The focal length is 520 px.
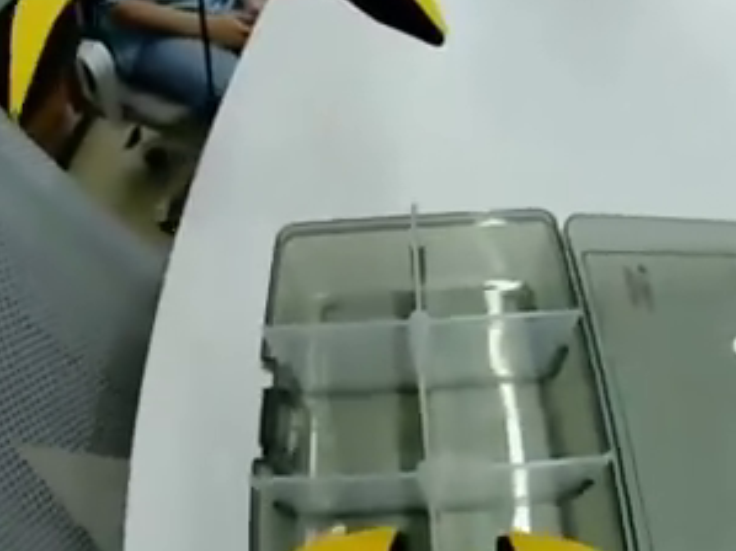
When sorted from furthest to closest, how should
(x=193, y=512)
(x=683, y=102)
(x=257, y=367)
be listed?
1. (x=683, y=102)
2. (x=257, y=367)
3. (x=193, y=512)

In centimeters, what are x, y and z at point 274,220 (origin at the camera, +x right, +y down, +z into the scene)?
(-5.2, -3.0, 28.2)

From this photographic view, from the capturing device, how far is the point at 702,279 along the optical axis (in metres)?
0.197

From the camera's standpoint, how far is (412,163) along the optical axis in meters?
0.295

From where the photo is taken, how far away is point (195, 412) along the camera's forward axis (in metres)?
0.221

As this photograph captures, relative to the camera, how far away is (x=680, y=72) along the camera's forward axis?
1.093ft

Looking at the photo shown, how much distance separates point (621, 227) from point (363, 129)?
0.175 meters

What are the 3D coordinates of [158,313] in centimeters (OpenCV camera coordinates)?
(-11.0, 1.9, 25.7)

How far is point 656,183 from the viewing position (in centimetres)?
26.6

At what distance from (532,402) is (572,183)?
135mm

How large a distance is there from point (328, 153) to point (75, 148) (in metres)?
1.751

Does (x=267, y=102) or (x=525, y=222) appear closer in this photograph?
(x=525, y=222)

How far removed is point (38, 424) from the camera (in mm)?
201

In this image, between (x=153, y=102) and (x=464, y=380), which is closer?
(x=464, y=380)

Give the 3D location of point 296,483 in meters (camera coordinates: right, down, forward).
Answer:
(-0.023, 0.063, 0.149)

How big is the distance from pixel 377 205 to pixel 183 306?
0.115 m

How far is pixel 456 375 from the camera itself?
0.209m

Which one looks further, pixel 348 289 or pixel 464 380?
pixel 348 289

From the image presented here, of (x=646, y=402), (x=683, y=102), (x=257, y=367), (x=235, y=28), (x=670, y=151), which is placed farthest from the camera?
(x=235, y=28)

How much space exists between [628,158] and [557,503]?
209 mm

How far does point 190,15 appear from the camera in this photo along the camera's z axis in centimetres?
98.0

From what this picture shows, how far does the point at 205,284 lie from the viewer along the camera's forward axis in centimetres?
26.2

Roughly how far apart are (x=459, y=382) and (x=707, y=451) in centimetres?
10.6
